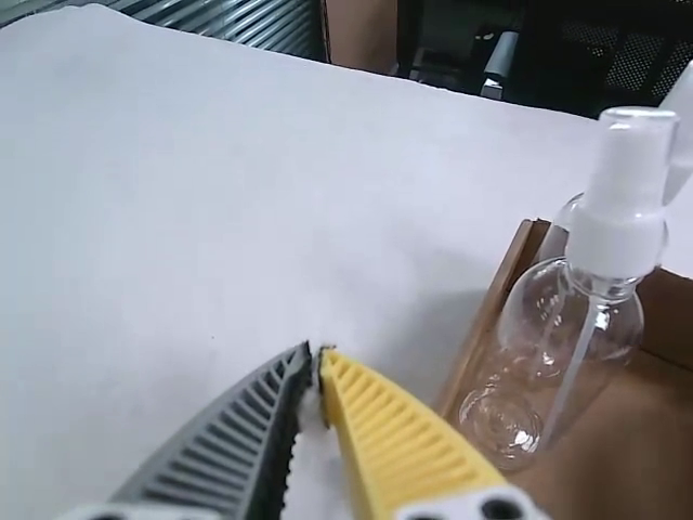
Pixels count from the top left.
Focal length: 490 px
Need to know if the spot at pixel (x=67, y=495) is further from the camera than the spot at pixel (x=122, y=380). no
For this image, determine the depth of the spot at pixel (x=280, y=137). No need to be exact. 34 cm
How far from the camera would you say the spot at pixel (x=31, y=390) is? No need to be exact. 21 cm
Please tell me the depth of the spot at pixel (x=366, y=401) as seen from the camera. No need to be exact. 11 cm
